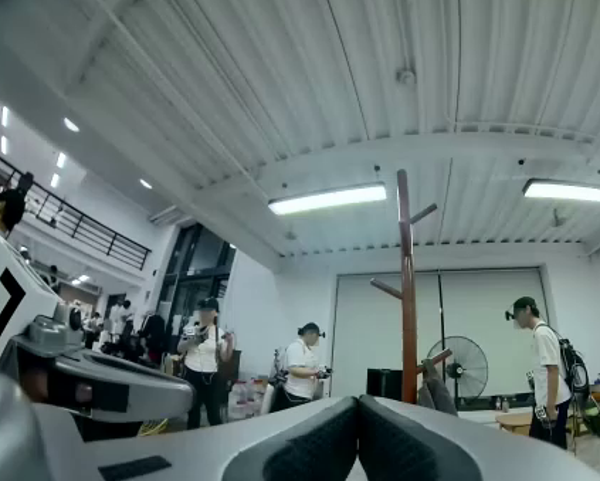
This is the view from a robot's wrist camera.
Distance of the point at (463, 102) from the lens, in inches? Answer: 72.3 in
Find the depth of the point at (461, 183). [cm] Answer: 275.8 cm
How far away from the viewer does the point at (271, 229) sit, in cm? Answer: 519.7 cm
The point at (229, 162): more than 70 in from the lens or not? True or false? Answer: True
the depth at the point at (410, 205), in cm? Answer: 351.3 cm
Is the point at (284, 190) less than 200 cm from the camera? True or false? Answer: False
